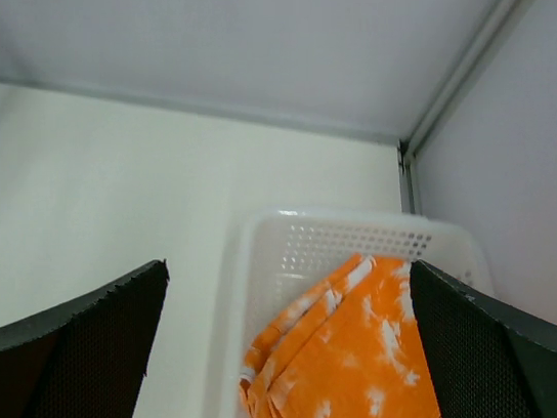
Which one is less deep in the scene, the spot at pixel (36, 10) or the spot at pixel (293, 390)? The spot at pixel (293, 390)
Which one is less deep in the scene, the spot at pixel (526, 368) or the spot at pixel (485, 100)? The spot at pixel (526, 368)
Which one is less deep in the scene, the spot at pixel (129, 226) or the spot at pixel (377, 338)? The spot at pixel (377, 338)
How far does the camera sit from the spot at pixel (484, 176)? 0.474m
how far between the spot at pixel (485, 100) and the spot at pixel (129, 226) 0.472m
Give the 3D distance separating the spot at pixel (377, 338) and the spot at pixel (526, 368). 0.370m
